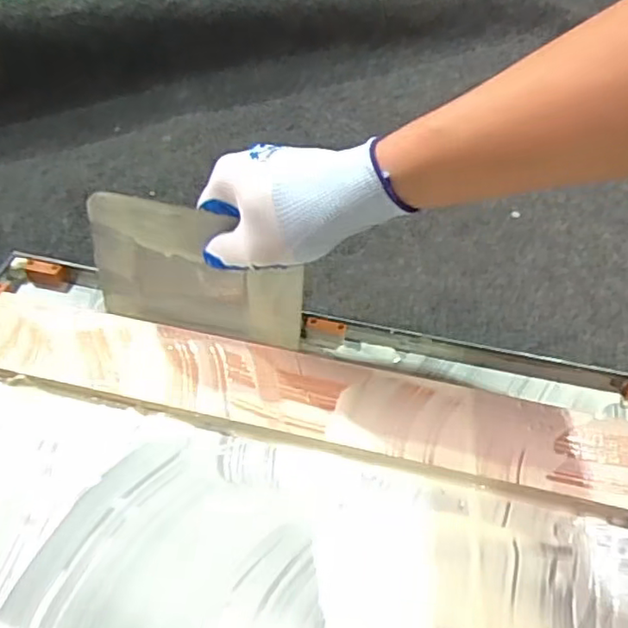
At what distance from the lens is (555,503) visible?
408 mm

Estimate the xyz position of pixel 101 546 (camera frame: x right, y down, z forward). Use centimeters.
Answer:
(-13.6, 14.9, 38.8)

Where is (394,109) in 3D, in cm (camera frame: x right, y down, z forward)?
(9.5, -24.1, 71.3)

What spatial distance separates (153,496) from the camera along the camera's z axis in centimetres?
41.0

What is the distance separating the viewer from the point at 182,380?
44.9 centimetres

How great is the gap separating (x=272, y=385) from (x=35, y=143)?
1.356 ft

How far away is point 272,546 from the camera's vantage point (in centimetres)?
39.2

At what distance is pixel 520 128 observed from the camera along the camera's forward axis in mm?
306

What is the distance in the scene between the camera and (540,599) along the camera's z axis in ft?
1.228

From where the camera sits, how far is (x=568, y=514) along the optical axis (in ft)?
1.333

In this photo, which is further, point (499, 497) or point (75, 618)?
point (499, 497)

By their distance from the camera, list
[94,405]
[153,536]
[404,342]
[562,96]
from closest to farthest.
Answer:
[562,96], [153,536], [94,405], [404,342]

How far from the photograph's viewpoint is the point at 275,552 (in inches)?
15.33

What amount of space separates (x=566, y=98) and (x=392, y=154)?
0.092 m

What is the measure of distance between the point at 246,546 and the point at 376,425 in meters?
0.120

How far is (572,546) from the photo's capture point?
394 mm

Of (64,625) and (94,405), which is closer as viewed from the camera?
(64,625)

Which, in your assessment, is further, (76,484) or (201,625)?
(76,484)

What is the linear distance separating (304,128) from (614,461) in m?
0.467

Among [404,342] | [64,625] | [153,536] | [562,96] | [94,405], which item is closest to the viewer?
[562,96]

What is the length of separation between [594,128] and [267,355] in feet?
0.887

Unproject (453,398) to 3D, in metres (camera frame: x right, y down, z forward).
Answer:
(0.102, 0.062, 0.443)

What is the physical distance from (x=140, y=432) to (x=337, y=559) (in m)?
0.164
